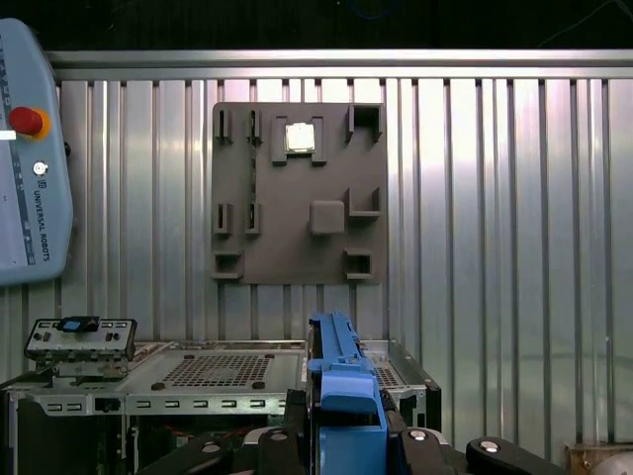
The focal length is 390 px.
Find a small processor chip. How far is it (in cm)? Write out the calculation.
Location: (302, 137)
Opposite edges: (299, 123), (299, 152)
Size in pixels = 152 - 123 = 29 px
Physical size ≈ 3.5 cm
Depth = focal length · physical size / size in pixels = 390 · 3.5 / 29 = 47.1 cm
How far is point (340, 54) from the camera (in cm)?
47.7
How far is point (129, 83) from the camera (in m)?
0.472
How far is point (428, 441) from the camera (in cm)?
10.7
